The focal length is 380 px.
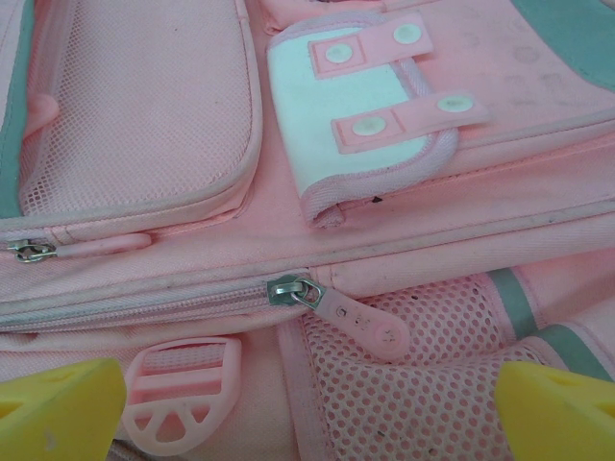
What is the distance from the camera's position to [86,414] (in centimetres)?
7.9

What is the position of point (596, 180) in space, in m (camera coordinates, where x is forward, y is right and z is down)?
(0.146, 0.112, -0.021)

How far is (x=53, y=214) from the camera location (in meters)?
0.131

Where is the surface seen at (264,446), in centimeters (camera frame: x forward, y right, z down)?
(12.8, -1.5, 7.2)

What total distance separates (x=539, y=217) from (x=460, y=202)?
0.094 ft

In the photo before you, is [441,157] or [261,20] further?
[261,20]

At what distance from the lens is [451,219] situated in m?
0.140

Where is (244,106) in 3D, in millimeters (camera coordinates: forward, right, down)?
(165, -27, -55)

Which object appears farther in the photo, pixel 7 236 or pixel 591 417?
pixel 7 236

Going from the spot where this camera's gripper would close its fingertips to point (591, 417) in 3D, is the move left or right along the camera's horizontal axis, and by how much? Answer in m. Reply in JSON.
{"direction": "right", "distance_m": 0.048}

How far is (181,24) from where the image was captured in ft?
0.658

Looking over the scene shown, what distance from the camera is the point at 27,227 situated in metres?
0.128

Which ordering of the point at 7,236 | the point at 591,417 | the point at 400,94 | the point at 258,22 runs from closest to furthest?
the point at 591,417
the point at 7,236
the point at 400,94
the point at 258,22

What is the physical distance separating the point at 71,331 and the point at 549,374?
14.8cm

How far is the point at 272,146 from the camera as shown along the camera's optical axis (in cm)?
16.6

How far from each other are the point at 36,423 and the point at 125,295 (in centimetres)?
6.8

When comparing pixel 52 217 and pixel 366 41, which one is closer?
pixel 52 217

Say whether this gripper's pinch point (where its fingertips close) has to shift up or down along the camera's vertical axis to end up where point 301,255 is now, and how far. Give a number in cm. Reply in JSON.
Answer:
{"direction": "up", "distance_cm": 2.7}

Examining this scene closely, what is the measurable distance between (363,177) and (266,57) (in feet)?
0.328

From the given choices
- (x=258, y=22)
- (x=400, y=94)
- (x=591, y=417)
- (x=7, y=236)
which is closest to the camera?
(x=591, y=417)

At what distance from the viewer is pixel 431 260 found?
136 millimetres

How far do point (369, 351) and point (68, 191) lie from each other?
124mm

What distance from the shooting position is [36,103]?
159 mm

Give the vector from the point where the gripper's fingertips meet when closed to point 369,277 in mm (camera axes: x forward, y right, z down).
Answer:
(42, 22, -20)

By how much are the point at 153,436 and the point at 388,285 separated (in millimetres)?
92

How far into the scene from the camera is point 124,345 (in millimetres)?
137

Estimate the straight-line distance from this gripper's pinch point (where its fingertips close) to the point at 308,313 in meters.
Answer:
0.049
